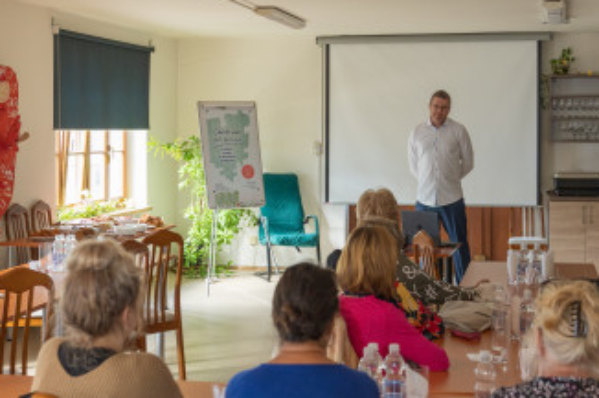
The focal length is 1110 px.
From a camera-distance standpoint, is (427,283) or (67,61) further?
(67,61)

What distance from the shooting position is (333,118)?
1215 centimetres

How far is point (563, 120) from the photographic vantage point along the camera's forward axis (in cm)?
1162

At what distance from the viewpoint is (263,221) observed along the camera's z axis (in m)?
11.6

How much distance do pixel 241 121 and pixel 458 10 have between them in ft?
8.37

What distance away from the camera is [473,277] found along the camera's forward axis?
595 centimetres

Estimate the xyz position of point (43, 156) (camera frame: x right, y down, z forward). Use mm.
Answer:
(-2175, -357, 9486)

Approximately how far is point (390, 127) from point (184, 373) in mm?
6089

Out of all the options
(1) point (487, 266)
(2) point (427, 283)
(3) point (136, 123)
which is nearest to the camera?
(2) point (427, 283)

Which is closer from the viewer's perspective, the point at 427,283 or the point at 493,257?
the point at 427,283

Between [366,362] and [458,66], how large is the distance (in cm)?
885

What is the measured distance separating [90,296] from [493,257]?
31.8ft

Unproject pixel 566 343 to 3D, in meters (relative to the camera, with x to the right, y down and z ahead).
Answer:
(0.60, 0.33, 2.48)

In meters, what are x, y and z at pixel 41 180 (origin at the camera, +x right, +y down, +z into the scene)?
(-2.19, -0.15, 9.48)

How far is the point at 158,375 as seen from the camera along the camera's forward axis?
8.64 ft

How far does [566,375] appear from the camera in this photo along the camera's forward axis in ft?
8.21

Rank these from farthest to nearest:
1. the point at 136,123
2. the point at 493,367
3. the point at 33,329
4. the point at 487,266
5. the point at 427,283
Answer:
1. the point at 136,123
2. the point at 33,329
3. the point at 487,266
4. the point at 427,283
5. the point at 493,367

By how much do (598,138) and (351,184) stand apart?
263 centimetres

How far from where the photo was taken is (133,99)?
11.3 m

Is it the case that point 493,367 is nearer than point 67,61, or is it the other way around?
point 493,367

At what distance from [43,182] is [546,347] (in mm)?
7536

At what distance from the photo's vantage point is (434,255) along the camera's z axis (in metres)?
7.03

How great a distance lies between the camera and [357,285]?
387 cm
